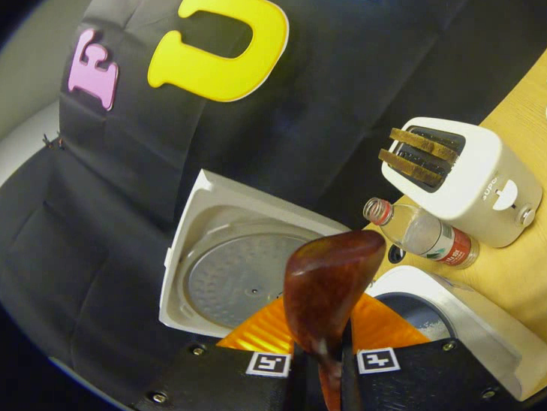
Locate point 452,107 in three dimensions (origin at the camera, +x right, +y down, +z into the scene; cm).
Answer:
(36.1, -22.6, 36.0)

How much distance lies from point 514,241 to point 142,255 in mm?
1011

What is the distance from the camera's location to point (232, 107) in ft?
1.605

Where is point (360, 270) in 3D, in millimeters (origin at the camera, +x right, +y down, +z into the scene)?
(25, 23, 68)

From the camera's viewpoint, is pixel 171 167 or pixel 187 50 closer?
pixel 187 50

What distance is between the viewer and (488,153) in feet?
0.528

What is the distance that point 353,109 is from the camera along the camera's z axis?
0.431m

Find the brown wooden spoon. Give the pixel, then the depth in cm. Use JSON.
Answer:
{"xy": [329, 285], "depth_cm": 6.9}

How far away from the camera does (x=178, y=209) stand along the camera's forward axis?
701 mm

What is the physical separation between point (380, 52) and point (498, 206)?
37.6cm

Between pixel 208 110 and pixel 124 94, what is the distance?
30.6 cm

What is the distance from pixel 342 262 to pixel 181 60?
578 mm

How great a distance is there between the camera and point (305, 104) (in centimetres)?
45.0

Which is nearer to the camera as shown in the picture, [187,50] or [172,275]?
[172,275]

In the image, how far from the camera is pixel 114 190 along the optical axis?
0.696 meters

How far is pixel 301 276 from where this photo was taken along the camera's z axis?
0.070 meters

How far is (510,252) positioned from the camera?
0.676 feet

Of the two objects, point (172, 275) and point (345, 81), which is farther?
point (345, 81)
